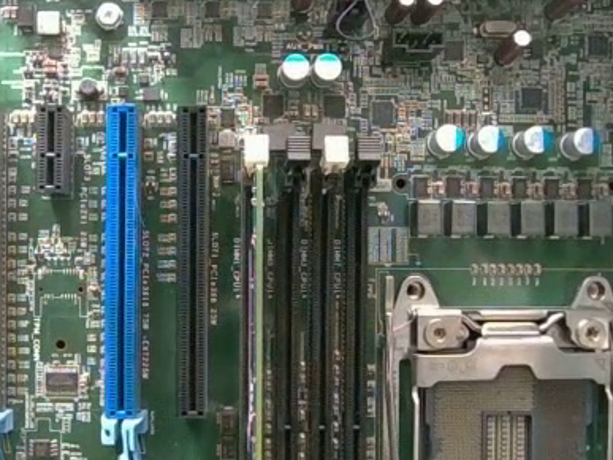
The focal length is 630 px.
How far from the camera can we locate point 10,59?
0.18 metres

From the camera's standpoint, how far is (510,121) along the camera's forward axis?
20.3 centimetres

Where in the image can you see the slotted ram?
(258, 324)

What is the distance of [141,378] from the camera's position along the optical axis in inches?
7.14

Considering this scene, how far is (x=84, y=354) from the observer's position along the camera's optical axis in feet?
0.59

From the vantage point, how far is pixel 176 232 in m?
0.19

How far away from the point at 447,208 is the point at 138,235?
0.09 m

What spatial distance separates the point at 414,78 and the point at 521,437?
0.11m

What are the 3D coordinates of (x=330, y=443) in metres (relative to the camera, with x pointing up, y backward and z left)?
(-0.064, -0.186, -0.007)

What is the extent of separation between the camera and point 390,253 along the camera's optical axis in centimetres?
19.4

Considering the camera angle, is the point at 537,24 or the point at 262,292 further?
the point at 537,24

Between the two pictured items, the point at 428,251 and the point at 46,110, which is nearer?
the point at 46,110

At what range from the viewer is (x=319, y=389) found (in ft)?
0.61

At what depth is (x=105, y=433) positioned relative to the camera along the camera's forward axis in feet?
0.55

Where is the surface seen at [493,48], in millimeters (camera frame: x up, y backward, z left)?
(56, -203, -57)

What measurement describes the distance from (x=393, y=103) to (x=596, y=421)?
11.5 cm

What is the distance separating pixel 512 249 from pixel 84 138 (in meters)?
0.14
